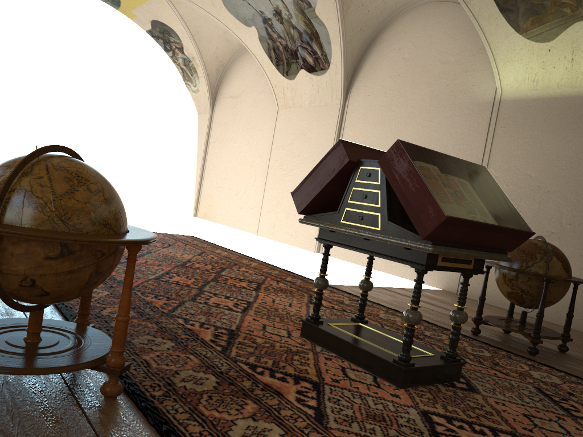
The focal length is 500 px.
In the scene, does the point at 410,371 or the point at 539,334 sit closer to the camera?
the point at 410,371

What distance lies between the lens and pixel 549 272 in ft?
20.1

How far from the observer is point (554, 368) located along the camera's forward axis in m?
5.51

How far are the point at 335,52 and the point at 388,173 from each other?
1027 cm

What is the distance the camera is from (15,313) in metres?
4.31

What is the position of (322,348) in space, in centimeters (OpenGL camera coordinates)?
(29, -113, -475)

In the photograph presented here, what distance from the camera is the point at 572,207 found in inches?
347

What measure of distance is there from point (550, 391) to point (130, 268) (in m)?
3.92

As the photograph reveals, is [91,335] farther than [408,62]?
No

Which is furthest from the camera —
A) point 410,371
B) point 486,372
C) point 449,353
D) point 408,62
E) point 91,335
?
point 408,62

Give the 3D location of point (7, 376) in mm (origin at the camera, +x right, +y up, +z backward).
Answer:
(-1731, -902, -3079)

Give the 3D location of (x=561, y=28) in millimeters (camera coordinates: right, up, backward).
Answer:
(4731, 3519, -8858)

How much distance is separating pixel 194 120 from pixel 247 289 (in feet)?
51.2

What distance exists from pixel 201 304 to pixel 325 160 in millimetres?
2215

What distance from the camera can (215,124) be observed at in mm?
19911

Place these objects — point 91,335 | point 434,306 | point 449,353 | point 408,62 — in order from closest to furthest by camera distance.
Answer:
1. point 91,335
2. point 449,353
3. point 434,306
4. point 408,62

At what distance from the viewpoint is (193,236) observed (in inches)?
495

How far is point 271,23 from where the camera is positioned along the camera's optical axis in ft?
47.5

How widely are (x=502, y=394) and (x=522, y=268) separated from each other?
7.91 ft

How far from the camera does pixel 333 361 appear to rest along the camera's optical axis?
4.41 m

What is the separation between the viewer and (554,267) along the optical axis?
6157mm

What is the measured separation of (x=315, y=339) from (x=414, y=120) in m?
8.39

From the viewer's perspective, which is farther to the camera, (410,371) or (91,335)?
(410,371)
